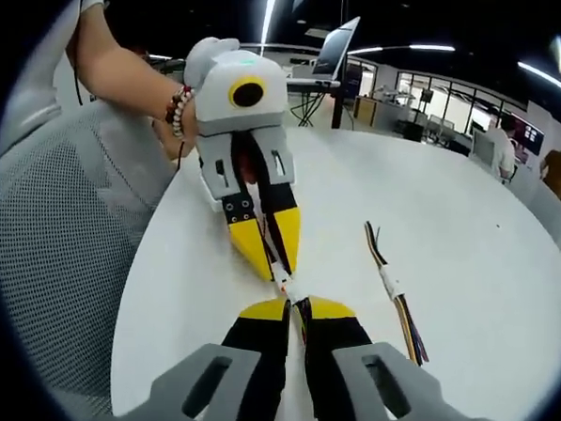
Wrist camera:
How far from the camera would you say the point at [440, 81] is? 347.3cm
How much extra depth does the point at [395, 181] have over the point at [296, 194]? 5.3cm
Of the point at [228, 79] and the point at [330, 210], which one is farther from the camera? the point at [330, 210]
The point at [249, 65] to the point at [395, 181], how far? 31.3cm
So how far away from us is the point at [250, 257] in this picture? 14.3cm
